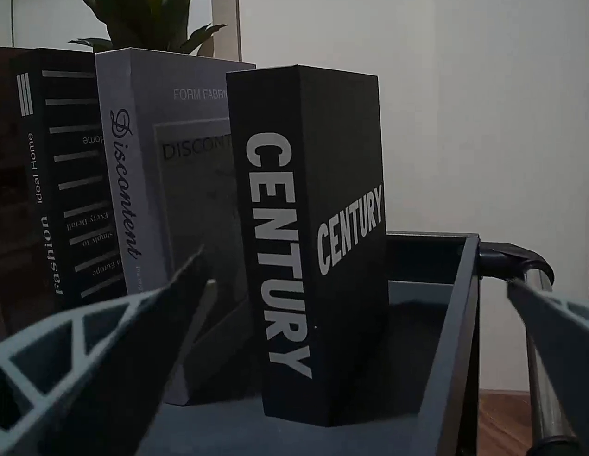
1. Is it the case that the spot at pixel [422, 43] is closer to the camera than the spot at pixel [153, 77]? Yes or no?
no
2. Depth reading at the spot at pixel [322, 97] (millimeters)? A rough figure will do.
Depth: 261 mm.
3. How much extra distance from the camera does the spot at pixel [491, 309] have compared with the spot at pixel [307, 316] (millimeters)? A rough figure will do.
1211 mm.
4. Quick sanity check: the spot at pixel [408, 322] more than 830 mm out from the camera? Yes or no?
no
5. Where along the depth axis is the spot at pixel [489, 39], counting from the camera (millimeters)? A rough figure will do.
Roughly 1277 mm.
